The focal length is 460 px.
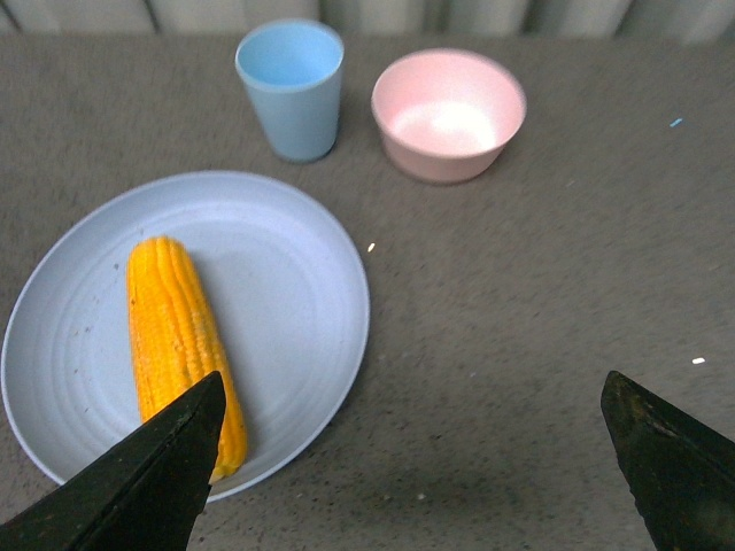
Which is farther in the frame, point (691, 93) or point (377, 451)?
point (691, 93)

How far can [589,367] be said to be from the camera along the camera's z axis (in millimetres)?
298

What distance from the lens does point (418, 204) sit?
1.196 ft

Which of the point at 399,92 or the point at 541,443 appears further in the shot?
the point at 399,92

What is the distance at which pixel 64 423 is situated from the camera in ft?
0.89

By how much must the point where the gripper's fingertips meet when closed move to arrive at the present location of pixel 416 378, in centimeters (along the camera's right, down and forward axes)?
(2.3, 4.0, 19.5)

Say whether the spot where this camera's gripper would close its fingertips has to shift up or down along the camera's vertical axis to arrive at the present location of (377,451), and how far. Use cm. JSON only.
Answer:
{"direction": "down", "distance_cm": 8.0}

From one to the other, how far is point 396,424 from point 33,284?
0.830 feet

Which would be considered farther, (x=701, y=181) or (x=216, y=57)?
(x=216, y=57)

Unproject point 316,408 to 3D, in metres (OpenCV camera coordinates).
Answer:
(-0.031, 0.075, 0.272)

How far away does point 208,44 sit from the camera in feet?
1.54

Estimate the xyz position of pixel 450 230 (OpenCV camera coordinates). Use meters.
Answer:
(0.063, -0.039, 0.352)

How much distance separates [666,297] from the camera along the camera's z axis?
1.061 feet

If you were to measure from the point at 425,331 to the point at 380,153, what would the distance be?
0.550 feet

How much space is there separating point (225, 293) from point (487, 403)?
7.50 inches

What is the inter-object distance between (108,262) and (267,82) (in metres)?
0.18

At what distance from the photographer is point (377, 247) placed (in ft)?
1.13

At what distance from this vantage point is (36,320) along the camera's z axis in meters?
0.29

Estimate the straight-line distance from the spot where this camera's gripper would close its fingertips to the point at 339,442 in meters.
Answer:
0.19

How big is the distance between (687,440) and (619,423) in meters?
0.02

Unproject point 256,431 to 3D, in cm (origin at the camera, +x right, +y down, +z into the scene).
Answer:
(-6.6, 8.9, 27.1)

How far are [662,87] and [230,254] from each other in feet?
1.42

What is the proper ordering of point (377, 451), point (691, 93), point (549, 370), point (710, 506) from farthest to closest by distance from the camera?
point (691, 93)
point (549, 370)
point (377, 451)
point (710, 506)

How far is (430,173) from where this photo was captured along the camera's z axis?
0.36m

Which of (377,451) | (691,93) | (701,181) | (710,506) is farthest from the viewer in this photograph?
(691,93)

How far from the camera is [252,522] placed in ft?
0.84

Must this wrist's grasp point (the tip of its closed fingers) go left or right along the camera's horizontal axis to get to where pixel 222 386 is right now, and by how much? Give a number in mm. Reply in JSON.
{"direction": "left", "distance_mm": 40}
